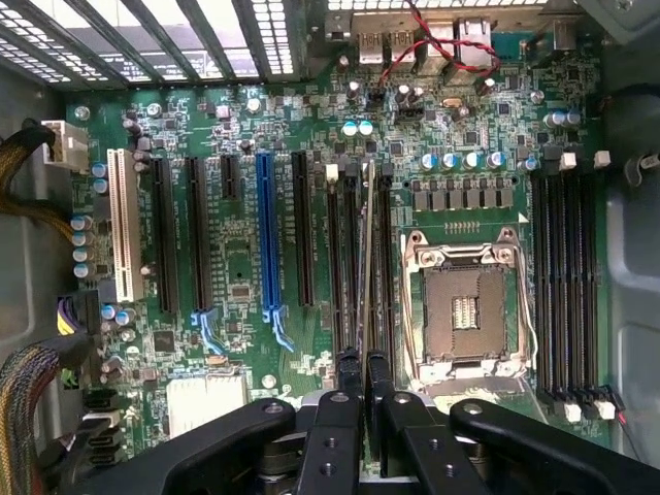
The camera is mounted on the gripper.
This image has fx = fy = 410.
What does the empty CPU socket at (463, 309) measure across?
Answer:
Around 49 mm, I'd say.
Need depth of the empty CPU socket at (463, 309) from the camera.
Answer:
I'd estimate 248 mm.
